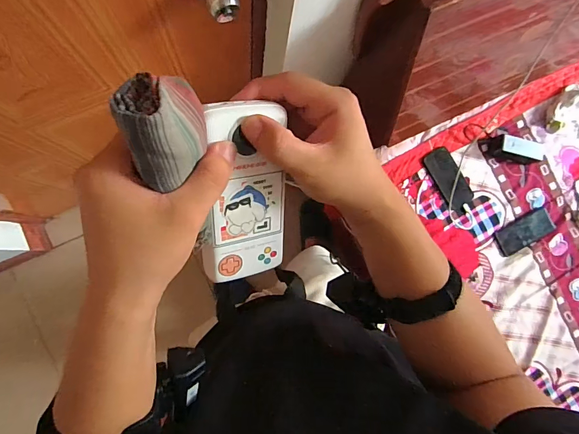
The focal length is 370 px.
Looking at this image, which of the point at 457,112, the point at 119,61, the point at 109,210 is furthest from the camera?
the point at 457,112

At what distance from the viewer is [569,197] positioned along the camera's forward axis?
104.3 cm

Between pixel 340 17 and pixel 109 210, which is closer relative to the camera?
pixel 109 210

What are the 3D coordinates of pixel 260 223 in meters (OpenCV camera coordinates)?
(-0.023, 0.005, 0.295)

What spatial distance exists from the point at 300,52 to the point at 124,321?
637mm

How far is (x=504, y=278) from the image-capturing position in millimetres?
1014

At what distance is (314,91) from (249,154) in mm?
63

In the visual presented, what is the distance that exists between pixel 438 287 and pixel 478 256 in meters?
0.79

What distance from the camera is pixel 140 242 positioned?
0.22 meters

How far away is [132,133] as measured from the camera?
19.1 centimetres

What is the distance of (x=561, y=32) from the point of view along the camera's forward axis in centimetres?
110.6

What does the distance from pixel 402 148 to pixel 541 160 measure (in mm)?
373

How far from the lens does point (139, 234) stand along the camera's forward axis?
221mm

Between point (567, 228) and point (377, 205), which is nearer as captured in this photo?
point (377, 205)

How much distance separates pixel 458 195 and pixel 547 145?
29.4cm

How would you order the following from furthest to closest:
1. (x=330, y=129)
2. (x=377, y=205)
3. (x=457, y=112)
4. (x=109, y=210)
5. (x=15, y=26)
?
(x=457, y=112) > (x=15, y=26) > (x=377, y=205) > (x=330, y=129) > (x=109, y=210)

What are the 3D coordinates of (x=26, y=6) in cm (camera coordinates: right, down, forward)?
(-34.1, -27.3, 48.5)

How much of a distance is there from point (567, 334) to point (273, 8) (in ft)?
3.66

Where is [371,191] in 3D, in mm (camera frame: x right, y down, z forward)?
(62, -19, 279)

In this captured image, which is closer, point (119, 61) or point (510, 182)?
point (119, 61)

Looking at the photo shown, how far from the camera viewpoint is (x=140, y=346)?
0.25m

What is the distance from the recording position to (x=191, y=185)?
23.1cm

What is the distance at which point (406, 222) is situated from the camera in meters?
0.30
